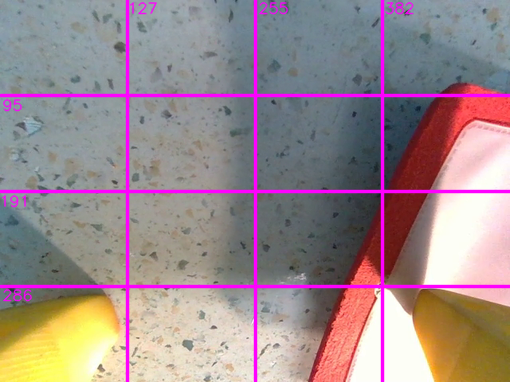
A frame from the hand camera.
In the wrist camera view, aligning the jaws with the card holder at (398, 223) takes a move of 3.7 cm right and 2.7 cm up.
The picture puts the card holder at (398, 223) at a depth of 8.3 cm.
